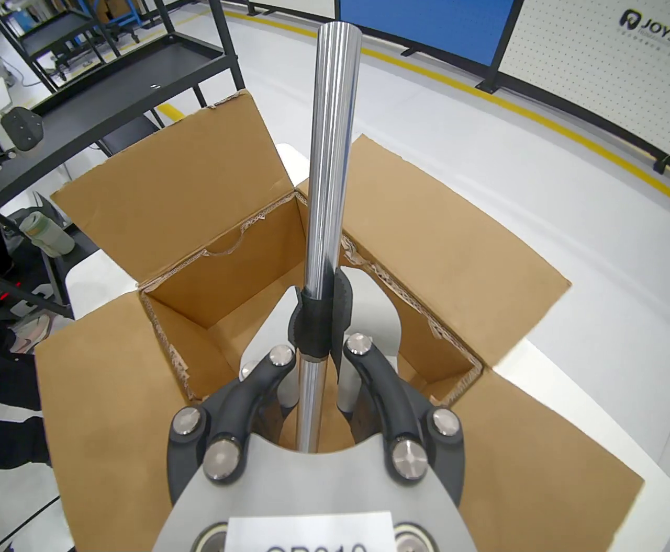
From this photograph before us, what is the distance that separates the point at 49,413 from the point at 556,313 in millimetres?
1390

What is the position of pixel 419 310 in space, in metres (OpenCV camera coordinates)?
(0.093, 0.032, 0.262)

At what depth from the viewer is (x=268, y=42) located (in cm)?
211.4

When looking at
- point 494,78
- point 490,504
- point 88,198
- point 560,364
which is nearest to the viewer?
point 490,504

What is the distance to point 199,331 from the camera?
38.6 cm

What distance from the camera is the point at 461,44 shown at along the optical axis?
5.197ft

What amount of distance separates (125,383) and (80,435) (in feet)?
0.189

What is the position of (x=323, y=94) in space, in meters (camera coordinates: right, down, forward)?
(-0.002, -0.078, 0.102)

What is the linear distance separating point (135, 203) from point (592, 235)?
1675 millimetres

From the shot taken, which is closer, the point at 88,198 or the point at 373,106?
the point at 88,198

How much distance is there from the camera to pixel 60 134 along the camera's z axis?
20.41 inches

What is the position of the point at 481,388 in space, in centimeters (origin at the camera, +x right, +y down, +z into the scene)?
(13.6, 9.6, 22.3)

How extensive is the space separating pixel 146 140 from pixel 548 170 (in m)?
1.791

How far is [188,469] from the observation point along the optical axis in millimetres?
64

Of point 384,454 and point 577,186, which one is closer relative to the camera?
point 384,454

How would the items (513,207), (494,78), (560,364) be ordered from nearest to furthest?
(560,364)
(513,207)
(494,78)

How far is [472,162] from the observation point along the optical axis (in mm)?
1354

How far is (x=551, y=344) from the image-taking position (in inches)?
36.17

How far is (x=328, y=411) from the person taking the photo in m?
0.364

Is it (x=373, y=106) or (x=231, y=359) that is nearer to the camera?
(x=231, y=359)

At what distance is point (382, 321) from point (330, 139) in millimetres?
81

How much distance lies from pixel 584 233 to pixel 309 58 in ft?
7.301

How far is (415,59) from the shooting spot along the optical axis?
1.860 metres
